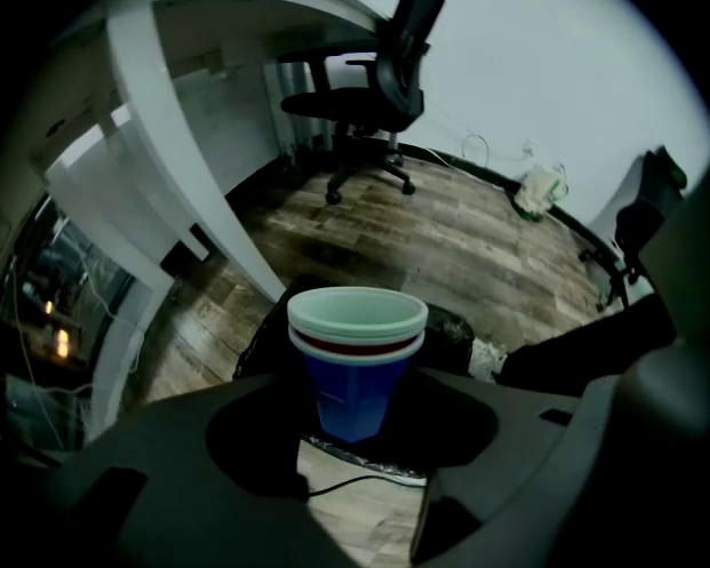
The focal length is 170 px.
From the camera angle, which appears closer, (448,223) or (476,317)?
(476,317)

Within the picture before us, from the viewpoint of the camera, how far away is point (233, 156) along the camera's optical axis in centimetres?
65.7

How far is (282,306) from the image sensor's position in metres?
0.23

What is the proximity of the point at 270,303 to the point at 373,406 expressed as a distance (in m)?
0.55

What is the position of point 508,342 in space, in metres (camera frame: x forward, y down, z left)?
(0.464, 0.203, -0.530)

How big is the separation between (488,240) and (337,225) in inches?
28.04

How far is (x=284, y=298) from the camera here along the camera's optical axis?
0.770 feet

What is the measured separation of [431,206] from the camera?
2.602 feet

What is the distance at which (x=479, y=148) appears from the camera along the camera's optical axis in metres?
0.82

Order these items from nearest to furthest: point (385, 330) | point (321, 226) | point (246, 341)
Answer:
point (385, 330) < point (246, 341) < point (321, 226)

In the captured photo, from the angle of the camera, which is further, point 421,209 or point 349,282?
point 421,209

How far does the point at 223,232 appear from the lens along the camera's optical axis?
0.818 feet

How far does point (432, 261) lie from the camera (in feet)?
2.06

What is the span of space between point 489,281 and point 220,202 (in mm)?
840

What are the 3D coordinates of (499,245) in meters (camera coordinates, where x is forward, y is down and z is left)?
(0.677, -0.187, -0.691)

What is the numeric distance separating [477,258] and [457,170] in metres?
0.85

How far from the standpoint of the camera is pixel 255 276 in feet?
1.20

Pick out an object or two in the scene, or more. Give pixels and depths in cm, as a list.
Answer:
- black bag-lined trash bin [457,329]: 20.3 cm
- plank wood floor [472,244]: 67.4 cm
